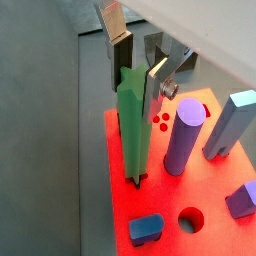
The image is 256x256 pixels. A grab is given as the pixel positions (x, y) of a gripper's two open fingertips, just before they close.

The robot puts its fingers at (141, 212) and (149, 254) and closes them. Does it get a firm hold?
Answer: Yes

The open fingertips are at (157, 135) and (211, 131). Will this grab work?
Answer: Yes

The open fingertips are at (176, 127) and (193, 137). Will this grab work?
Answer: No

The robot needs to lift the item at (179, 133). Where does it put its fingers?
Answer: [[165, 122], [206, 142]]

